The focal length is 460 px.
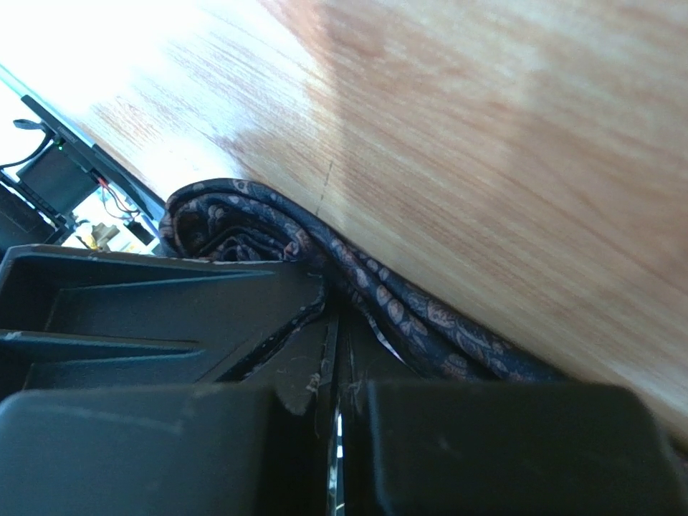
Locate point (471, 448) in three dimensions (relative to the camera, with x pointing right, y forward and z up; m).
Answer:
(0.009, 0.031, -0.013)

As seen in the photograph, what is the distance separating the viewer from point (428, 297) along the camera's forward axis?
0.102m

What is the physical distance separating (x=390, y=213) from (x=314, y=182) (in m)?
0.022

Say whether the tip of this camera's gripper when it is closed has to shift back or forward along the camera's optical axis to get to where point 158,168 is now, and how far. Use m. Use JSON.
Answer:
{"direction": "forward", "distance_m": 0.101}

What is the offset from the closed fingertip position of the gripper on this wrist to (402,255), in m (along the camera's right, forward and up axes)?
(0.013, -0.053, 0.017)

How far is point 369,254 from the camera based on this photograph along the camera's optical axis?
11.1 cm

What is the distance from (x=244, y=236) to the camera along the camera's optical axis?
14.2cm

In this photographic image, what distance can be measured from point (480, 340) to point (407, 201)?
3.6cm

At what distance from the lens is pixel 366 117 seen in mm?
65

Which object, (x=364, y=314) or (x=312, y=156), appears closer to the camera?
(x=312, y=156)

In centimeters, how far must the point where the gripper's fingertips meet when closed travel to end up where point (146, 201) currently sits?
35.9

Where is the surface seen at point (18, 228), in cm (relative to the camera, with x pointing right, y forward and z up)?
(-31.4, 44.1, 2.9)

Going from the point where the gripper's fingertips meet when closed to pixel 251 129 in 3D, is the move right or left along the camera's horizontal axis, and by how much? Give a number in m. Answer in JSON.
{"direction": "left", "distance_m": 0.019}

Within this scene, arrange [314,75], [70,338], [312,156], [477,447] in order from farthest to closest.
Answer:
[70,338] > [312,156] > [314,75] > [477,447]

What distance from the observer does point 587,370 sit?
0.077 meters

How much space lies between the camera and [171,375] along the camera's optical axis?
11.6cm

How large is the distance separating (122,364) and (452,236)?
0.093m

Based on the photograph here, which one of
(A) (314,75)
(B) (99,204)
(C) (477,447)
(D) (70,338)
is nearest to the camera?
(C) (477,447)

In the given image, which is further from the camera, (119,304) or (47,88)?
(47,88)

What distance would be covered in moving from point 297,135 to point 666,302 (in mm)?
64

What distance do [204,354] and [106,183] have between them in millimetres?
444

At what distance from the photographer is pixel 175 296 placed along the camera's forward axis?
12.8 cm

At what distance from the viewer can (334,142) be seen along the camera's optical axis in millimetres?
78

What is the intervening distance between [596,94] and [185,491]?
0.043 meters

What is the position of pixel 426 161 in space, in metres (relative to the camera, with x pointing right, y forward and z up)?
(0.011, 0.063, 0.013)

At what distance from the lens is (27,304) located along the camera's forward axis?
0.123m
